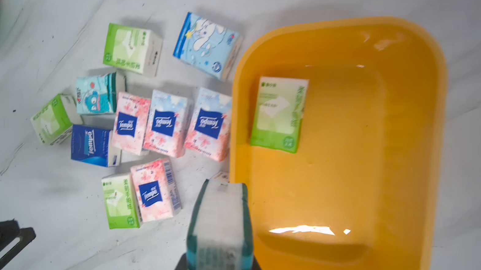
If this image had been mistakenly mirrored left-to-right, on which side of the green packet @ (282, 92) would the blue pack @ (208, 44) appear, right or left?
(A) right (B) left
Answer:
(A)
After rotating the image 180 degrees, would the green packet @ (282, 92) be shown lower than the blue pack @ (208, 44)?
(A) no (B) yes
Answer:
(A)
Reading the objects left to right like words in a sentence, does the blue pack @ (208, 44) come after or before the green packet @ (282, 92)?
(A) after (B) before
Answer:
(B)
